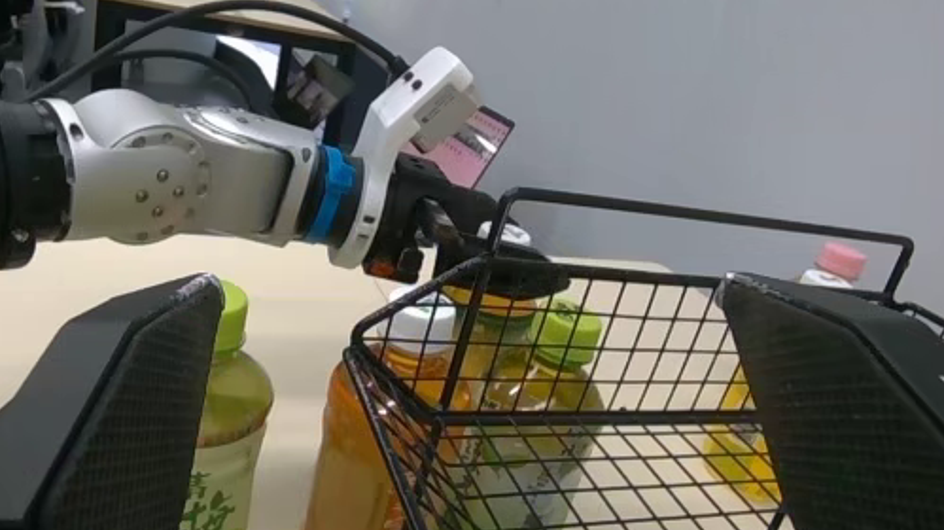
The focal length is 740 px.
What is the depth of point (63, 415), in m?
0.06
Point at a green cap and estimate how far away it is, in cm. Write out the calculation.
Position in the image: (564, 324)
Endpoints: (552, 364), (580, 308)
Size in pixels = √((580 - 552)² + (364 - 308)²) = 63 px
True size ≈ 2.8 cm
Distance from the camera = focal length × true size / size in pixels = 740 × 2.8 / 63 = 32.9 cm
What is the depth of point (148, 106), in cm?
30.0
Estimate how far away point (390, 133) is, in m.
0.34
